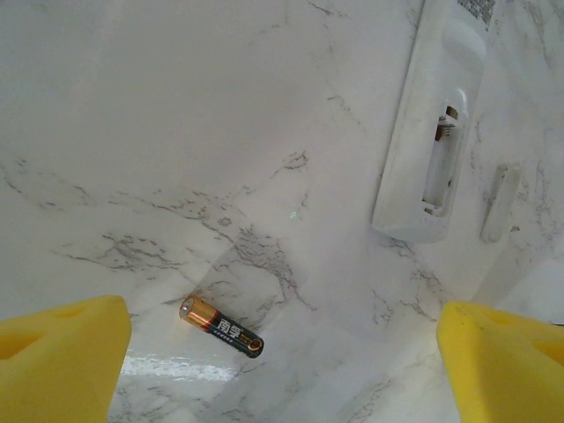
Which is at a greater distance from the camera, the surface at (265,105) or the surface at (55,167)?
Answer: surface at (265,105)
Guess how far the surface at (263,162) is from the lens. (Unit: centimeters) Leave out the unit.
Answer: 15.4
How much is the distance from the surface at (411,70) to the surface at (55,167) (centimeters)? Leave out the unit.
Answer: 17.6
